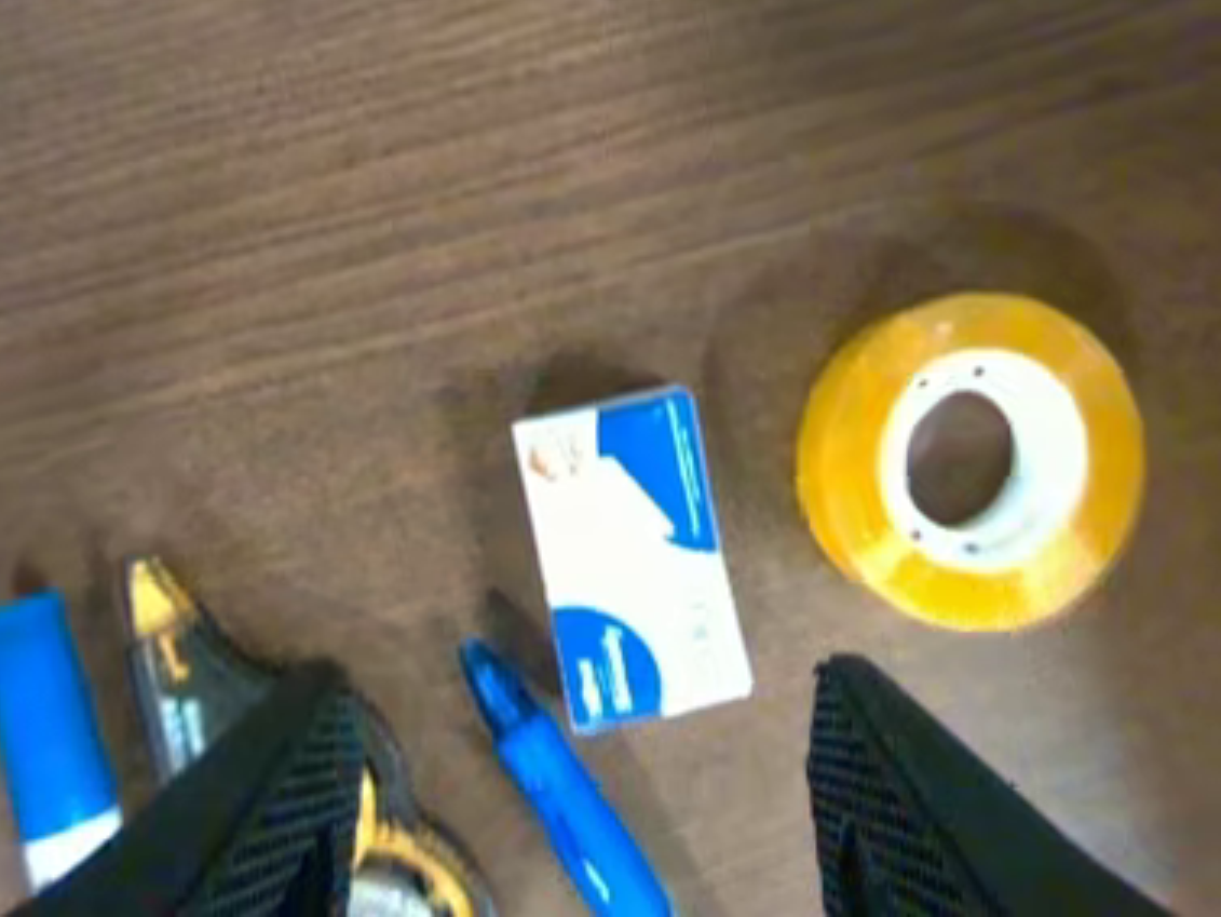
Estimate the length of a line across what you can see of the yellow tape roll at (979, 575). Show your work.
Actual span: about 5.6 cm
Edges: (969, 296), (969, 630)
Span in pixels = 630 - 296 = 334 px
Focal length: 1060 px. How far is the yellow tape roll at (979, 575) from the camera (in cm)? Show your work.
Depth = focal length * actual span / span in pixels = 1060 * 5.6 / 334 = 17.8 cm
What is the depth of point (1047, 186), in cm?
19.9
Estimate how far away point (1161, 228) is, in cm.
19.8
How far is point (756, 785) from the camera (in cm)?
18.9
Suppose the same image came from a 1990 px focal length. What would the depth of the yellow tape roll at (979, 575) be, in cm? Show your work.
Depth = focal length * actual span / span in pixels = 1990 * 5.6 / 334 = 33.4 cm
